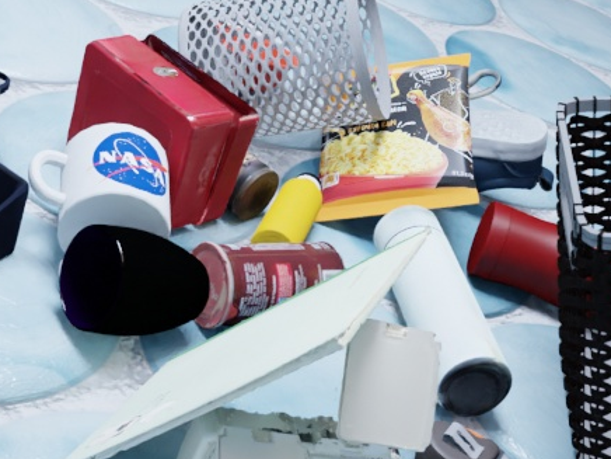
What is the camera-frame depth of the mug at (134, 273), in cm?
102.2
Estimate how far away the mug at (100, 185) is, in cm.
106.9
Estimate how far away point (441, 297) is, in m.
1.113
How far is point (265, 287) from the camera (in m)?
1.043
